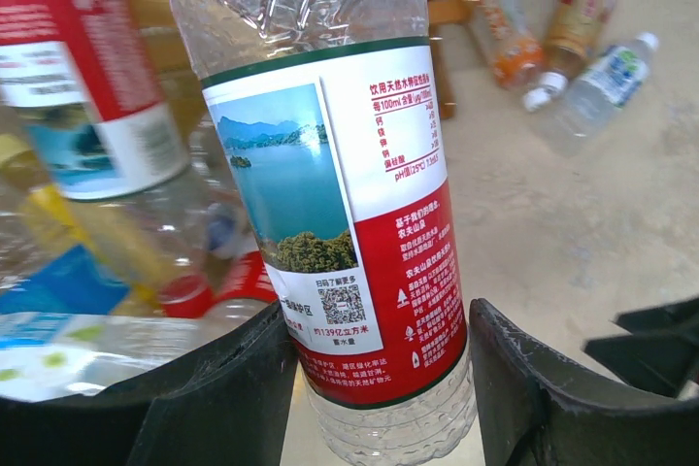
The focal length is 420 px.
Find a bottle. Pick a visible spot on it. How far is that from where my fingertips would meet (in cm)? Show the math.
Where the fingertips would meet: pixel (387, 305), depth ≈ 14.8 cm
Bottle: pixel (578, 29), depth ≈ 52.1 cm
Forward = object depth − fingertip depth = 52.1 − 14.8 = 37.3 cm
Right of the fingertips ≈ 22.1 cm
Down from the fingertips ≈ -28.5 cm
Distance = √(forward² + right² + down²) = √(37.3² + 22.1² + (-28.5)²) = 51.9 cm
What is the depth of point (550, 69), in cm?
52.6
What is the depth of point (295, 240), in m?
0.10
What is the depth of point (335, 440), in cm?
13.2
